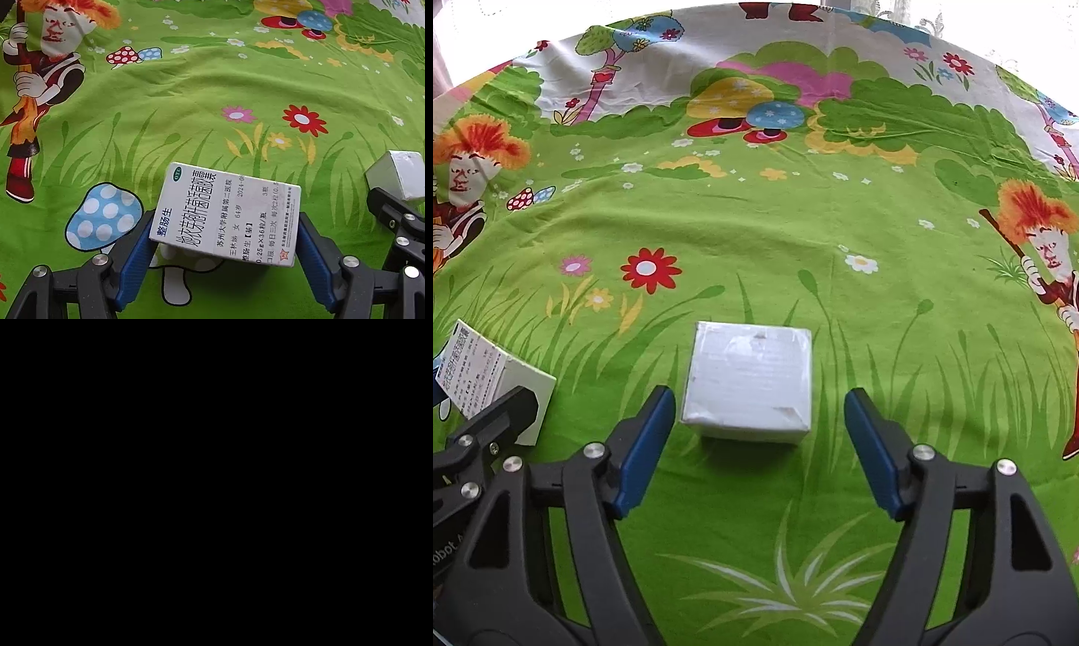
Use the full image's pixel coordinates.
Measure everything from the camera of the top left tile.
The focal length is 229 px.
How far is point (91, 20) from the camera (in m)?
0.195
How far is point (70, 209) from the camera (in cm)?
12.3
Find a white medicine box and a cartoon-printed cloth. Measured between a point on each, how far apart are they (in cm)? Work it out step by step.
White medicine box: at (229, 213), depth ≈ 10.0 cm
Cartoon-printed cloth: at (229, 76), depth ≈ 20.8 cm
Offset across the image ≈ 10.1 cm
Depth offset = 20.8 - 10.0 = 10.8 cm
Total distance = sqrt(offset across the image^2 + depth offset^2) = sqrt(10.1^2 + 10.8^2) = 14.8 cm
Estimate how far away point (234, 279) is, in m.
0.120
